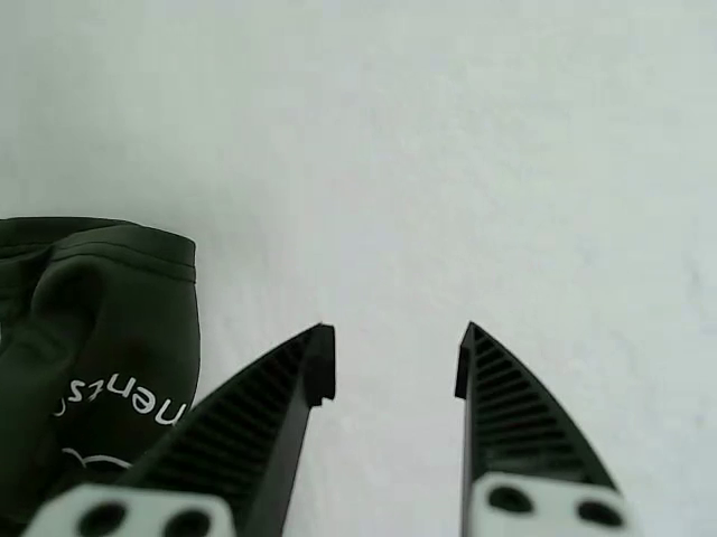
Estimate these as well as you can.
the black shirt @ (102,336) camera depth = 21.4cm
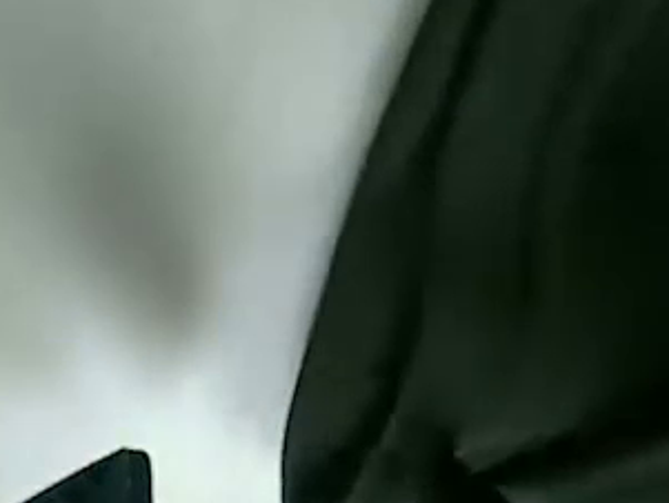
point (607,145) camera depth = 13.0cm
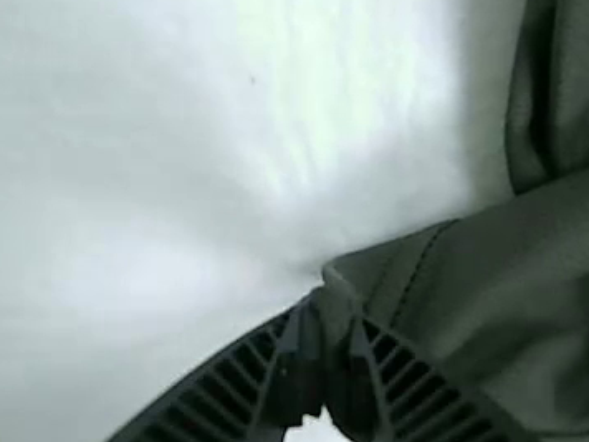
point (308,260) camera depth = 15.5cm
